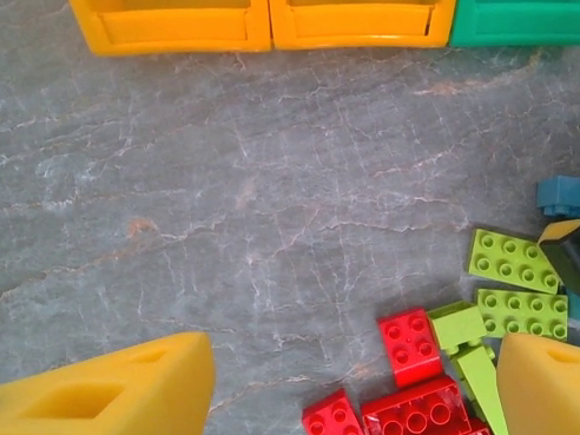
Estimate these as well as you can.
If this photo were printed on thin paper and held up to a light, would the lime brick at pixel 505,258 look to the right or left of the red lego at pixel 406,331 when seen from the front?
right
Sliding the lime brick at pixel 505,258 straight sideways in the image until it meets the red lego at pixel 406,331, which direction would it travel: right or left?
left
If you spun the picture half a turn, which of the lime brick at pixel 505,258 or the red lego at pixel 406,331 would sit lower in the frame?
the lime brick
